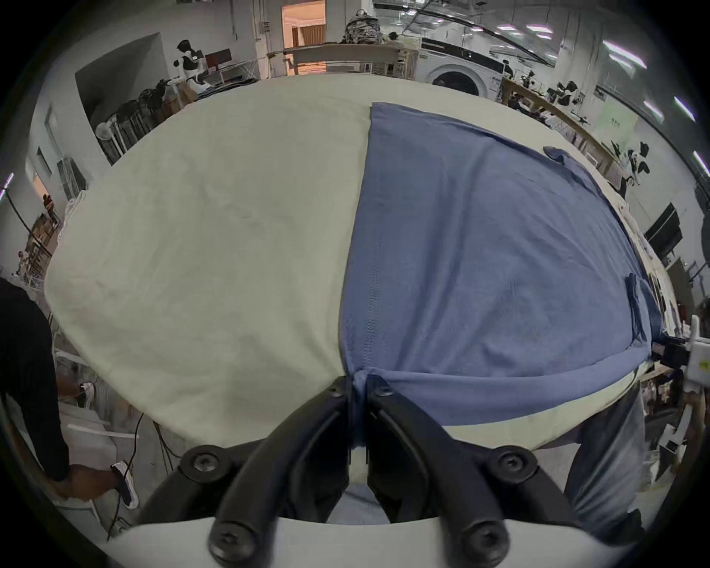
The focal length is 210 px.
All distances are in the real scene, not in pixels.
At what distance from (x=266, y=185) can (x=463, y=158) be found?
0.855 feet

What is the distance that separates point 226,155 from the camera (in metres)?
0.211

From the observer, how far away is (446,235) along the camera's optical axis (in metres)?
0.169

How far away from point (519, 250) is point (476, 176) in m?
0.122

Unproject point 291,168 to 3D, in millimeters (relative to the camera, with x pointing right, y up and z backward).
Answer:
(-69, 127, -200)

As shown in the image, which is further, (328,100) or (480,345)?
(328,100)

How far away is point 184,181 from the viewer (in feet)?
0.619

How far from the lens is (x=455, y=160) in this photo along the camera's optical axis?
0.234 m

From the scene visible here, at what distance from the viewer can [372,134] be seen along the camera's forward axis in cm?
24.5

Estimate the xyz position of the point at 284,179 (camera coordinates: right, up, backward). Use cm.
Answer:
(-7.4, 10.9, -19.3)

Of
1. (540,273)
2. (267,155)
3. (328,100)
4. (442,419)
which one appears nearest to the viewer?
(442,419)

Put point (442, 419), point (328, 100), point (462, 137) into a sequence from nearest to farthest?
point (442, 419), point (462, 137), point (328, 100)

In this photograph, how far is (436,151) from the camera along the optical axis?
238mm

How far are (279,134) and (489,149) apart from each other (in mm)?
335

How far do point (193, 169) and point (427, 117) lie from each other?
385mm

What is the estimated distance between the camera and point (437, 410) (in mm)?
139

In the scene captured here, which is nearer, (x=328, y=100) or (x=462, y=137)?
(x=462, y=137)

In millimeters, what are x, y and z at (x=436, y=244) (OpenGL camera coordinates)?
(67, 33, -165)

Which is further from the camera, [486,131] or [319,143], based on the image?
[486,131]

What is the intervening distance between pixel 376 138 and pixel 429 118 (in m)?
0.148

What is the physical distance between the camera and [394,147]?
23.6 cm

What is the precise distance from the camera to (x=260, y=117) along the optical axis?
27.9 centimetres

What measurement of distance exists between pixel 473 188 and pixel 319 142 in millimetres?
202
